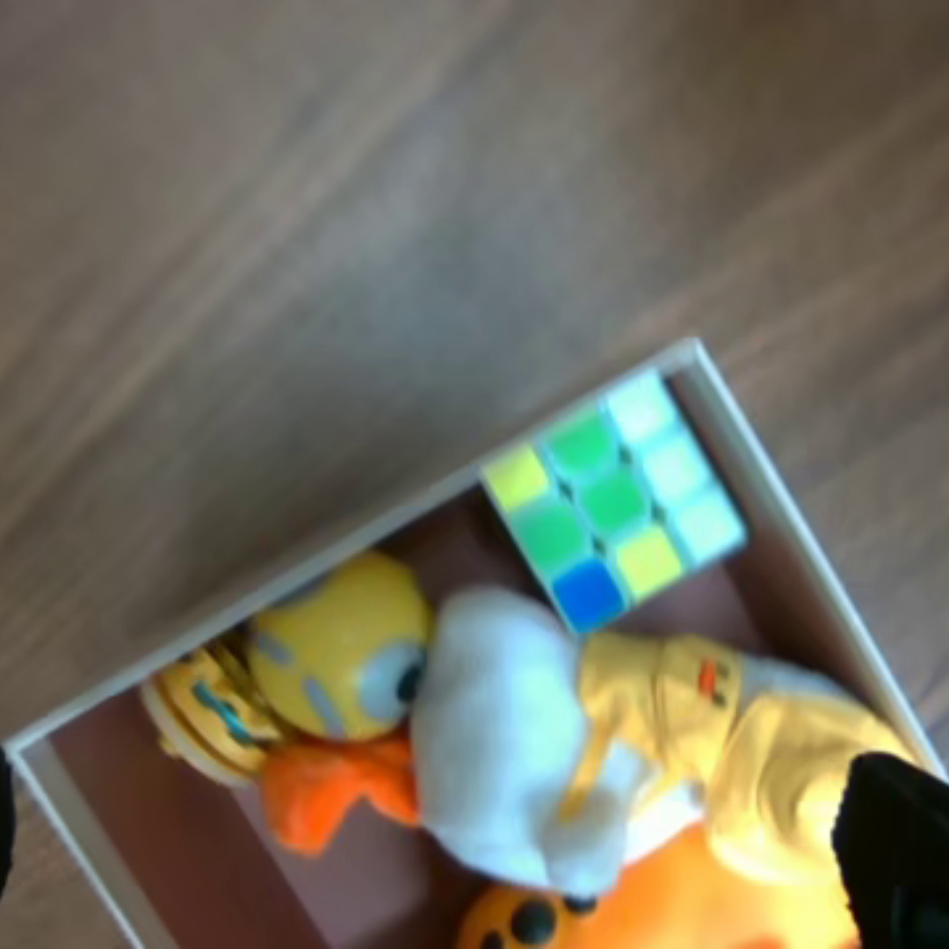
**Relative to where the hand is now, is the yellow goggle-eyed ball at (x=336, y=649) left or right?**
left

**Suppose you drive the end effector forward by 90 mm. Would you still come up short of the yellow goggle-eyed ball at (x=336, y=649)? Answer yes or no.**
yes

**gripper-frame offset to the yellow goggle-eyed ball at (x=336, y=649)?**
left: 25 mm; down: 75 mm; forward: 121 mm

